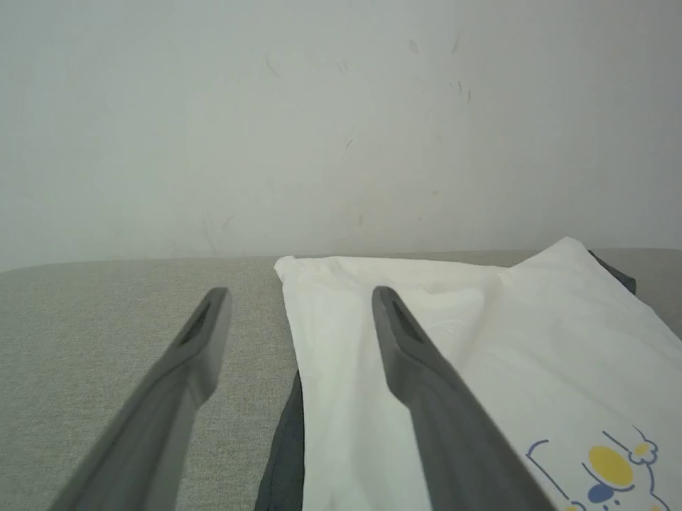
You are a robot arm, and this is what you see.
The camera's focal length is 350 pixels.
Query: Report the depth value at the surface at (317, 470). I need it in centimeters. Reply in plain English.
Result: The camera's distance to the surface at (317, 470) comes out to 17.8 cm.
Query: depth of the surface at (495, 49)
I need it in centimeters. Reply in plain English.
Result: The camera's distance to the surface at (495, 49) comes out to 48.0 cm.
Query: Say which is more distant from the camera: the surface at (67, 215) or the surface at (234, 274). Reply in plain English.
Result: Between the surface at (67, 215) and the surface at (234, 274), the more distant from the lens is the surface at (67, 215).
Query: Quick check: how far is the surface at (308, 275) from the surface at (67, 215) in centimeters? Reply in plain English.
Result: Measured point to point, the surface at (308, 275) and the surface at (67, 215) are 42.0 cm apart.
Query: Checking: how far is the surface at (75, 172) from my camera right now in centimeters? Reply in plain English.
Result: From the viewpoint of this photo, the surface at (75, 172) is 46.6 cm away.
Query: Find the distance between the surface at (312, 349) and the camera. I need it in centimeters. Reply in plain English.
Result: The camera's distance to the surface at (312, 349) comes out to 25.7 cm.
